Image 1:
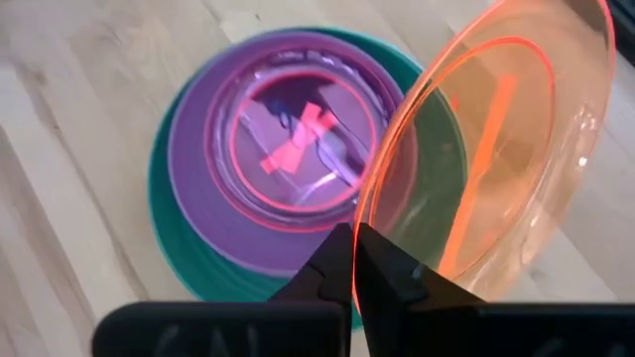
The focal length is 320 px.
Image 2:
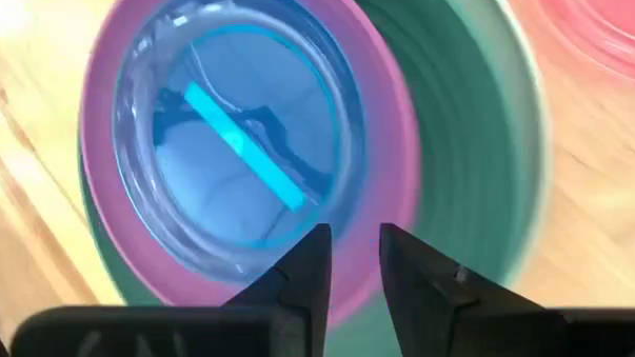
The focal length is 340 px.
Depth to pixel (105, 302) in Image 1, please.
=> About 278 mm.
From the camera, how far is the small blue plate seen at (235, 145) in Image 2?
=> About 197 mm.
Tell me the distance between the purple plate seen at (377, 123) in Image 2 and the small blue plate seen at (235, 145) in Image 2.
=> About 85 mm.
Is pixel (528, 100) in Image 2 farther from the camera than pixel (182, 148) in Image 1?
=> No.
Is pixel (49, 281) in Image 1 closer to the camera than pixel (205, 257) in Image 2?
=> No.
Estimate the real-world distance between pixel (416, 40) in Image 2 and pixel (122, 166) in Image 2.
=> About 184 mm.
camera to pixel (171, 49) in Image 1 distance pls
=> About 325 mm.
